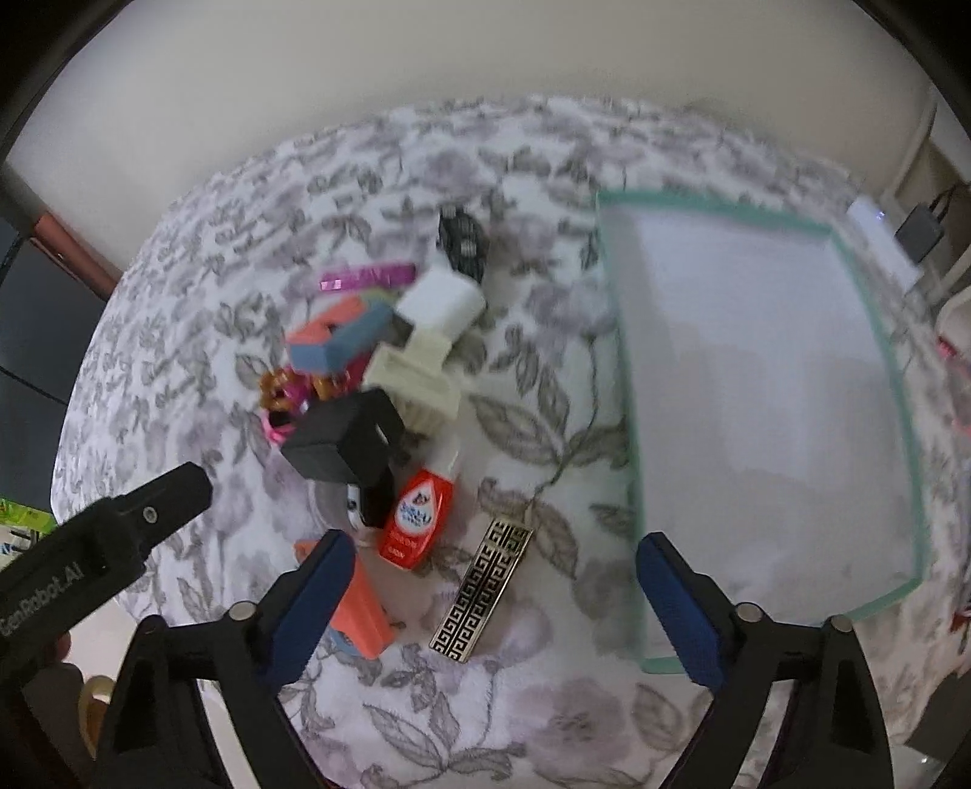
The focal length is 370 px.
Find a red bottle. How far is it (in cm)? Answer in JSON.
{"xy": [419, 513], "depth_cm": 18.0}
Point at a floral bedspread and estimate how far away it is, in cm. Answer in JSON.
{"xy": [547, 702], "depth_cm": 15.6}
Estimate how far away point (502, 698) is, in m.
0.160
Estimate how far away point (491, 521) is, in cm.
19.1
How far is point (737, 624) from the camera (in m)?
0.062
